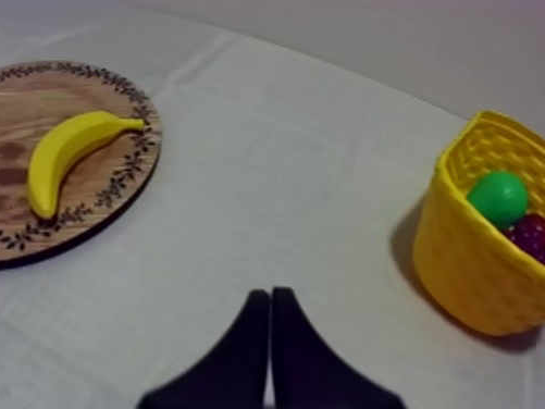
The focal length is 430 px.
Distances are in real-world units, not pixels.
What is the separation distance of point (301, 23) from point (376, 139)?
234 mm

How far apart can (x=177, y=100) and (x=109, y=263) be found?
0.230 metres

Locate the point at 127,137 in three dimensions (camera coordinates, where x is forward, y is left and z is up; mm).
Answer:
(388, 139, 64)

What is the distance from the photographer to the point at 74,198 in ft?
1.061

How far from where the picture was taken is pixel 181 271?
0.311m

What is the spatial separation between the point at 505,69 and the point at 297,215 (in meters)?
0.419

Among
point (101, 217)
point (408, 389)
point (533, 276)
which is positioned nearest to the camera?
point (533, 276)

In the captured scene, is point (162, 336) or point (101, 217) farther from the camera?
point (101, 217)

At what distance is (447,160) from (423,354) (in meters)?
0.154

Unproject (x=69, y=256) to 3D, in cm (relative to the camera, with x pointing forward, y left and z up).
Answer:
(29.5, 15.5, -3.9)

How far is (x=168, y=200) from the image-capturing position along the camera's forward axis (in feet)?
1.171

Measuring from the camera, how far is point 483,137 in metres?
0.405

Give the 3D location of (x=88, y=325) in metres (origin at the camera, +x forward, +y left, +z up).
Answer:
(0.261, 0.126, -0.082)

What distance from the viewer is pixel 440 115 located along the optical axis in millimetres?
583

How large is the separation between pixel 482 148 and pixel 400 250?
0.506 feet

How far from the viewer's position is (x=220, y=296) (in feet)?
0.994

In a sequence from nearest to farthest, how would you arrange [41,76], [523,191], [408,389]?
[408,389] → [523,191] → [41,76]

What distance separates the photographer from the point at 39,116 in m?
0.394

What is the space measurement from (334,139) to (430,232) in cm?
19.0

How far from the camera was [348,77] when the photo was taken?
0.595m

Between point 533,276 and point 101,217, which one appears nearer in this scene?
point 533,276

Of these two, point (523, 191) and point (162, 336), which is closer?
point (162, 336)

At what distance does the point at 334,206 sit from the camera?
398mm
